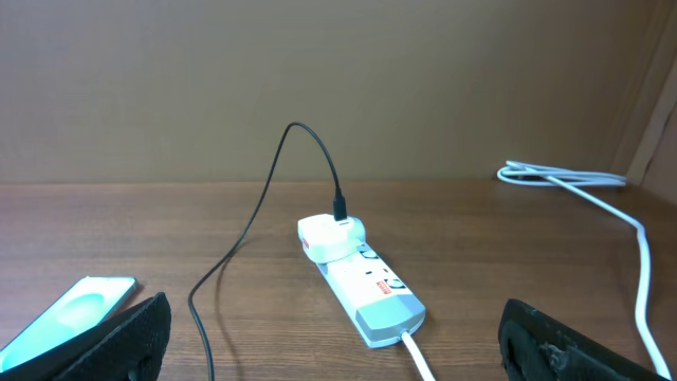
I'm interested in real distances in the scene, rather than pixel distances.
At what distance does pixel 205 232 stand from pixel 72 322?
187mm

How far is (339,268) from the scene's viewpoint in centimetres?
36.7

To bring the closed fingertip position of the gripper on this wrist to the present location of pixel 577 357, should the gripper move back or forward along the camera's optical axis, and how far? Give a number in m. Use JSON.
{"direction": "back", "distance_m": 0.029}

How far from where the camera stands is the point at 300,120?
604 millimetres

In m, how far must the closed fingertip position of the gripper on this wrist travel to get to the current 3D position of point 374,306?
0.238

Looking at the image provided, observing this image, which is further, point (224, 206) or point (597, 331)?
point (224, 206)

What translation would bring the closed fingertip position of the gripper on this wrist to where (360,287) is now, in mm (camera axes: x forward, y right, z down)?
(247, 25, 63)

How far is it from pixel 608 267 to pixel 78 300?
0.598 m

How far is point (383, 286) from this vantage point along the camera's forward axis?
0.343 metres

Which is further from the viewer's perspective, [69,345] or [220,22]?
[220,22]

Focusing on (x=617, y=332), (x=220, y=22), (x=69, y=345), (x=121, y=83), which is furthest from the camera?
(x=121, y=83)

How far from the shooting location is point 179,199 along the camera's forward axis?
0.579 metres

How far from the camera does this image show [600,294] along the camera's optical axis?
1.197ft

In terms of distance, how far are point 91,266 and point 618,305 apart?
59.6 cm

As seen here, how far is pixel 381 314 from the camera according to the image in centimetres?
30.9

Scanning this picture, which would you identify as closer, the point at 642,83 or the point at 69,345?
the point at 69,345

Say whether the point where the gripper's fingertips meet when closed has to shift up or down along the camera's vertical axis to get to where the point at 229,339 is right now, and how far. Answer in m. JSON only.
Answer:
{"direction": "down", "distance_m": 0.104}

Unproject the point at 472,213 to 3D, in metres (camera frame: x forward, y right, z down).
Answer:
(0.528, 0.211, 0.037)

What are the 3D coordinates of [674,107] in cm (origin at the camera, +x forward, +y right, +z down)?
(55.9, 55.5, -13.4)

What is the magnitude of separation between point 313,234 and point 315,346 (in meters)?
0.114

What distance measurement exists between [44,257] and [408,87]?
1.894 ft

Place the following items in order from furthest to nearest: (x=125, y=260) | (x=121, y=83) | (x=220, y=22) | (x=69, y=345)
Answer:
1. (x=121, y=83)
2. (x=220, y=22)
3. (x=125, y=260)
4. (x=69, y=345)

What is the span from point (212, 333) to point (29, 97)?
566mm

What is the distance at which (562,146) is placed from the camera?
627 mm

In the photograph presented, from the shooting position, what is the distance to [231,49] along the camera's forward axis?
55.2cm

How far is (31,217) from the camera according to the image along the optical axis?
0.531m

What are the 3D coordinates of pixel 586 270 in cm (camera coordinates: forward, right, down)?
(40.2, 29.7, 9.6)
